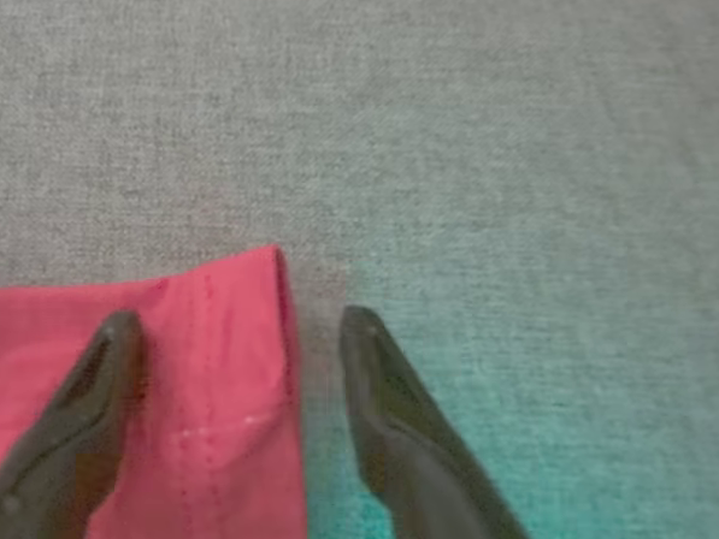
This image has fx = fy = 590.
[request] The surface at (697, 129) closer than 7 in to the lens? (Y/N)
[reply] Y
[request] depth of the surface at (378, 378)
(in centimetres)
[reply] ~9 cm
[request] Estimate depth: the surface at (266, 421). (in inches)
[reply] ~4 in
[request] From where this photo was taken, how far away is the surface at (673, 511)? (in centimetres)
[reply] ~11 cm
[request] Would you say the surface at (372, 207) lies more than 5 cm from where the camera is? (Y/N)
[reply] Y
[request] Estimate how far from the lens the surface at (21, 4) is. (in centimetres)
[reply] ~12 cm
